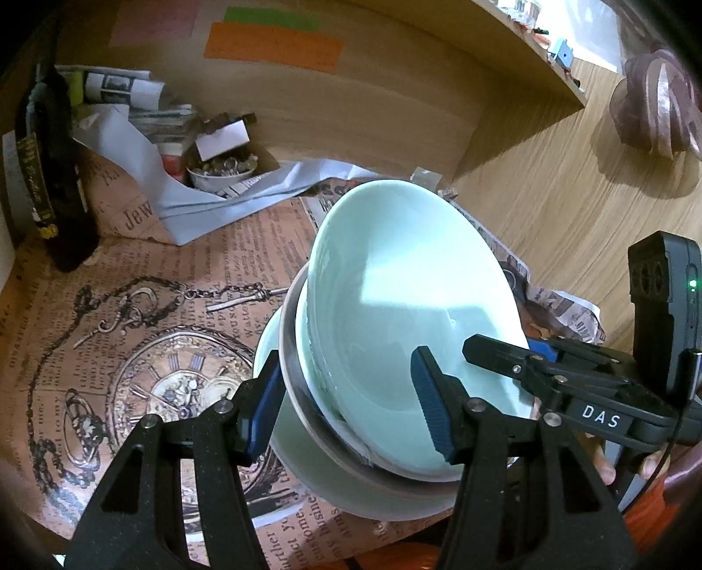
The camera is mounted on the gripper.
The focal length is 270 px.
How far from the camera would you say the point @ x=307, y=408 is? 9.2 centimetres
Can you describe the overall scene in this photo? A black gripper is positioned around a stack of pale bowls and plates on a table with a vintage-style printed covering. A dark bottle and assorted small items sit toward the back, in front of wood-grain panels. Another black device is visible on the right.
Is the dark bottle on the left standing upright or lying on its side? Standing upright
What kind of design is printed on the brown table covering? It has a vintage-style print with newspaper-like text, a clock face, chains and keys.
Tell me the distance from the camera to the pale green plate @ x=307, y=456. 11.9 centimetres
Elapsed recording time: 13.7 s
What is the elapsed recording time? The elapsed recording time is 13.7 seconds.
